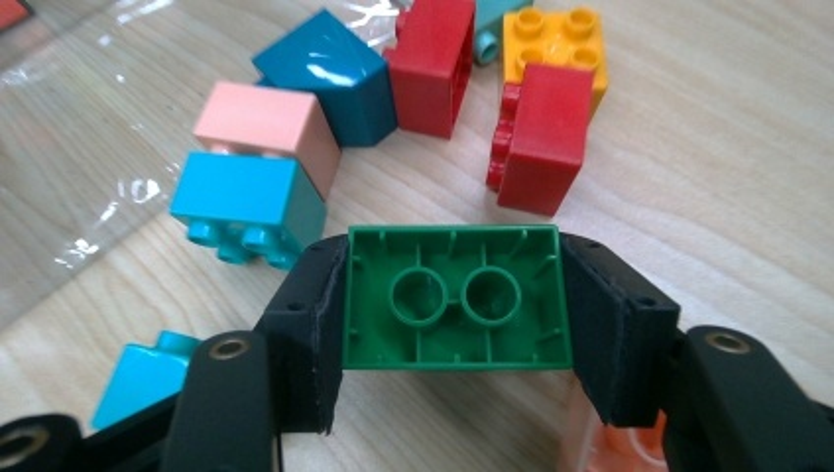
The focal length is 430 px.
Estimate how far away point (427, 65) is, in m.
0.122
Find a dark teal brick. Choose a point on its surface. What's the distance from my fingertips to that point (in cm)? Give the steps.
Where the fingertips would meet: at (449, 261), depth ≈ 11.2 cm
Dark teal brick: at (329, 79), depth ≈ 12.3 cm
Forward = object depth - fingertip depth = 12.3 - 11.2 = 1.1 cm
Right of the fingertips ≈ -3.4 cm
Down from the fingertips ≈ -5.2 cm
Straight-line distance = √(forward² + right² + down²) = √(1.1² + (-3.4)² + (-5.2)²) = 6.3 cm
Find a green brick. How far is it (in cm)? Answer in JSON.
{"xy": [453, 299], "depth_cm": 8.1}
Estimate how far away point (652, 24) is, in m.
0.161
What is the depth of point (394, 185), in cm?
14.4
